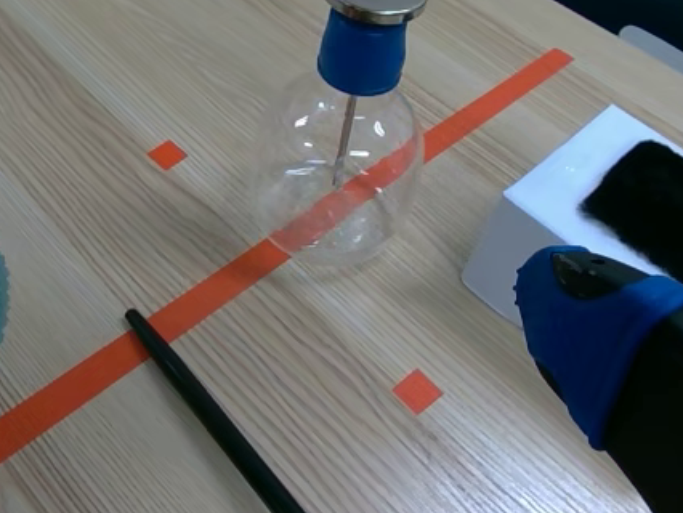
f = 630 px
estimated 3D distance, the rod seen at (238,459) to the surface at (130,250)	0.14 metres.
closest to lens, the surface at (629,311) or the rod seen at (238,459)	The surface at (629,311).
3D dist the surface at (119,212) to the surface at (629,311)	0.33 metres.
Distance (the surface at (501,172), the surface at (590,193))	0.12 metres.
